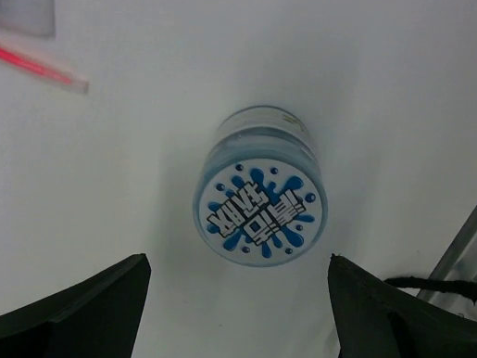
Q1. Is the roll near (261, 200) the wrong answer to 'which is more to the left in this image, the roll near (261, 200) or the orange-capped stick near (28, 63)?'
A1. yes

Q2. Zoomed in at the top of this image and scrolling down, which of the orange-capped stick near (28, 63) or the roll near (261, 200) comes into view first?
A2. the orange-capped stick

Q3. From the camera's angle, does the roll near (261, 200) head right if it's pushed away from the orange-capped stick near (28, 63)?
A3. yes

